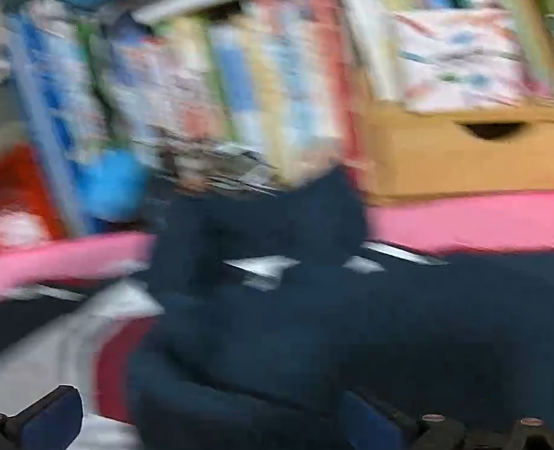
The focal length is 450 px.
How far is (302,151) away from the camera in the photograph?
463 millimetres

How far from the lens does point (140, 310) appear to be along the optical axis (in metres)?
0.30

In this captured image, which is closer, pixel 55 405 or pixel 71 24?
pixel 55 405

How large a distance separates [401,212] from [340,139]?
96 mm

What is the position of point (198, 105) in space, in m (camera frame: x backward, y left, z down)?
(-0.456, 0.078, -0.125)

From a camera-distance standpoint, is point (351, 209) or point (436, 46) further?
point (436, 46)

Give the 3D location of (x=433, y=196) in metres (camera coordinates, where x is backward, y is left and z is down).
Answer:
(-0.410, -0.147, -0.030)

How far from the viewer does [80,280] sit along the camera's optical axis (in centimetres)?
37.1

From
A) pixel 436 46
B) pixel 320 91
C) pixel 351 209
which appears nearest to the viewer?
pixel 351 209

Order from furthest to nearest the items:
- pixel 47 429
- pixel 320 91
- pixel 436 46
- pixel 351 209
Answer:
pixel 320 91, pixel 436 46, pixel 351 209, pixel 47 429

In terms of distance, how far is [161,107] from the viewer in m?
0.46

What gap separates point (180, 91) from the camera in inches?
17.69

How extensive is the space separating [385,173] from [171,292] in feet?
0.75

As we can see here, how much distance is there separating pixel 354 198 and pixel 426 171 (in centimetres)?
13.2

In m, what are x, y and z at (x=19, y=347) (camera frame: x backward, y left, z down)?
(-0.288, 0.190, 0.088)

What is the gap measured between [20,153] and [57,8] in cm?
16.7

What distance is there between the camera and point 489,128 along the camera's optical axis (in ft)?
1.25

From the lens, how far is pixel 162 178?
46.5cm

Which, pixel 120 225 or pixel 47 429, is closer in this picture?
pixel 47 429

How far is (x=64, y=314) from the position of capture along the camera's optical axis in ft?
1.04

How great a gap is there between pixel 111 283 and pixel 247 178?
188 millimetres

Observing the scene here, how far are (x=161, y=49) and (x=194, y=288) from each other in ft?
0.86

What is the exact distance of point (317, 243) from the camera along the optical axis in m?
0.29
